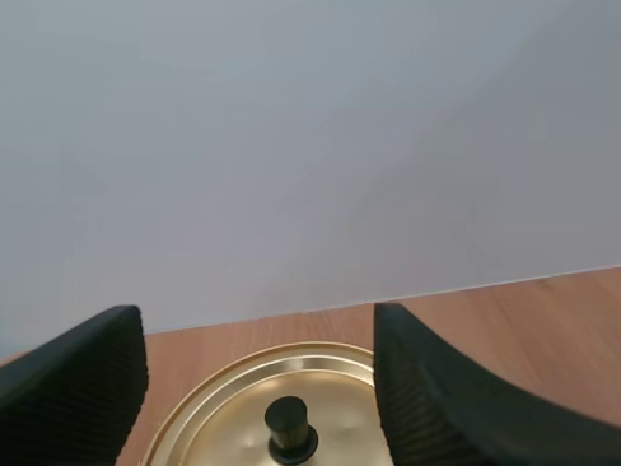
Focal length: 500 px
The estimated width of the black knob at (293, 443) is 20mm.
Measured in 3D, the distance from the black knob at (293, 443) to the gold lid at (208, 458) is 55mm.
Judging from the image, the black knob at (293, 443) is about 33mm long.
